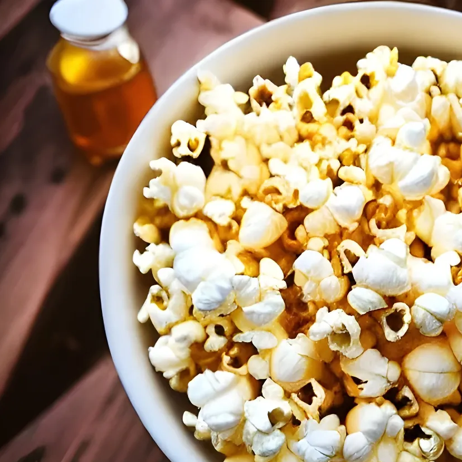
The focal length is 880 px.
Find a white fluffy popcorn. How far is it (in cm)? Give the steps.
Pixel: (201, 264)
Opposite edges: (181, 220), (218, 306)
Size in the image = sqrt((218 - 181)**2 + (306 - 220)**2) = 94 px
True size ~ 3.5 cm
Distance from the camera = focal length * true size / size in the image = 880 * 3.5 / 94 = 32.8 cm
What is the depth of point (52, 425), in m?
0.42
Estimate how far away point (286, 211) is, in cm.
35.1
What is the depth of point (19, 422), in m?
0.42
